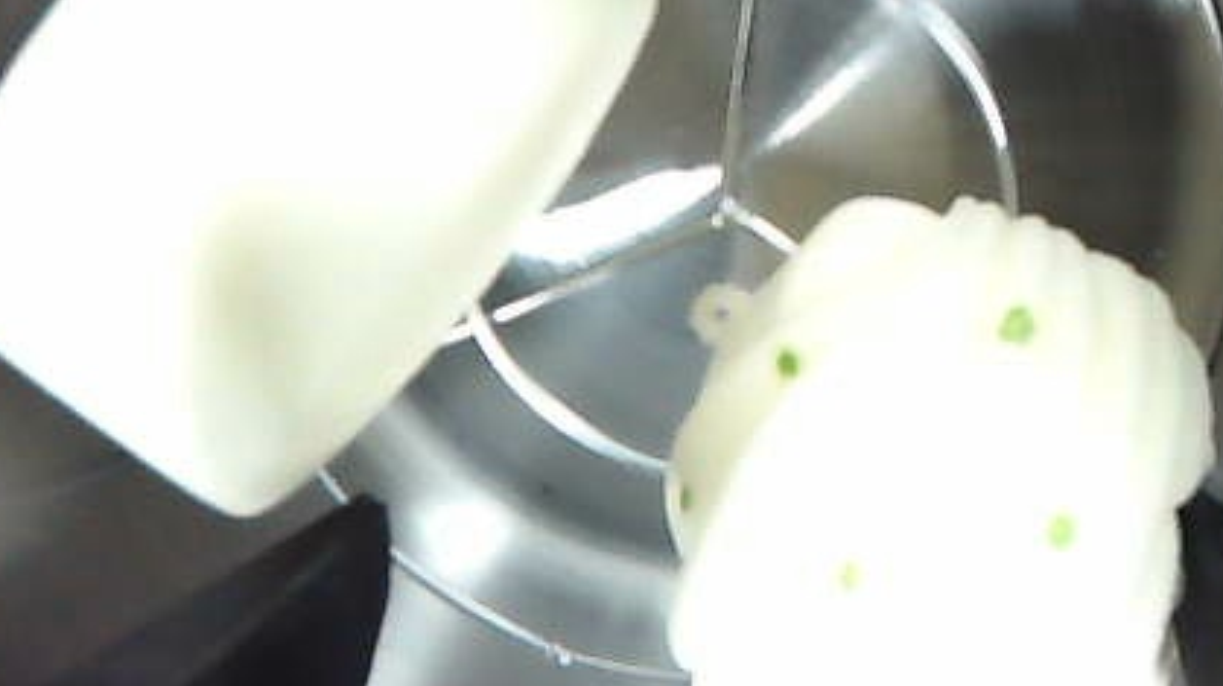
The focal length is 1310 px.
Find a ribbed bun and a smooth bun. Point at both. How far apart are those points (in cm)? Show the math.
Ribbed bun: at (947, 503), depth ≈ 10.9 cm
Smooth bun: at (284, 164), depth ≈ 9.7 cm
Offset in the image plane ≈ 5.7 cm
Depth offset = 10.9 − 9.7 = 1.2 cm
Straight-line distance = √(offset in the image plane² + depth offset²) = √(5.7² + 1.2²) = 5.8 cm
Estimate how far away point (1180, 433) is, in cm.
11.1
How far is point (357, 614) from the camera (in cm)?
11.5
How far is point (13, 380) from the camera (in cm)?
11.3
